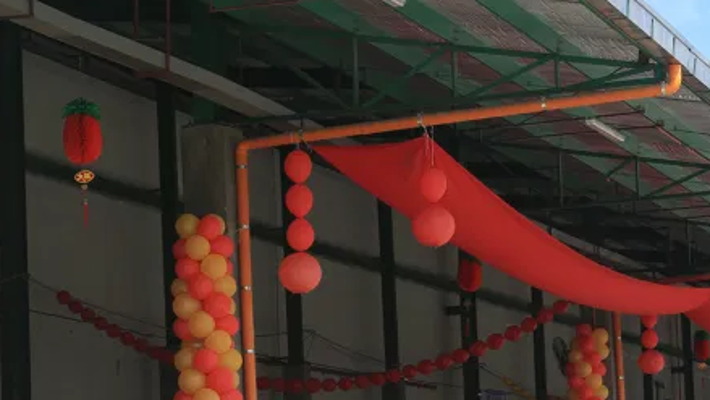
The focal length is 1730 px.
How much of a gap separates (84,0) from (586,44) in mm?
4718

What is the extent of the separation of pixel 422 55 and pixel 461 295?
503 inches

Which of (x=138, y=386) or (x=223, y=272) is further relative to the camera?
(x=138, y=386)

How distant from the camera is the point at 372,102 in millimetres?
13512

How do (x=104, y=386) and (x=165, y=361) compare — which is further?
(x=104, y=386)

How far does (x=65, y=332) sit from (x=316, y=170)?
231 inches

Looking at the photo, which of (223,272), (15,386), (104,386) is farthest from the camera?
(104,386)

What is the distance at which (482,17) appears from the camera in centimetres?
1340

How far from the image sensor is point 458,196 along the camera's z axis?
13909 mm

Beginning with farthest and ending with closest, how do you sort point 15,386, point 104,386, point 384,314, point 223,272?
point 384,314
point 104,386
point 15,386
point 223,272

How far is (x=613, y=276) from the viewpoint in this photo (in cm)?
1749

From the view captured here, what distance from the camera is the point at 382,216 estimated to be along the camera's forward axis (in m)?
24.8

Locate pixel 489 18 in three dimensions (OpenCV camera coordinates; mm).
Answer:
(1040, -1400, 13425)

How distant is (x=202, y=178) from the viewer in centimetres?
1336

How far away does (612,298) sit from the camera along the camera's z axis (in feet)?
57.8

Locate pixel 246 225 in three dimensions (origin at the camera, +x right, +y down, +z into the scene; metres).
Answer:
(-0.84, 0.20, 13.49)

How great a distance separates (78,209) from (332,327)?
579cm

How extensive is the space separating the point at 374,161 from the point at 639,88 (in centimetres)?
219

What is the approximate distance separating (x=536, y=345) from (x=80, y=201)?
1302 cm

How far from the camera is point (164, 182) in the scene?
1897 centimetres

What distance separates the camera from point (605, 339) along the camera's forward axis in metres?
20.6

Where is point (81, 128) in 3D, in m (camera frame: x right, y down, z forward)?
(-2.32, -0.60, 14.94)

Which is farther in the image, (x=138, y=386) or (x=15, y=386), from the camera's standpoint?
(x=138, y=386)
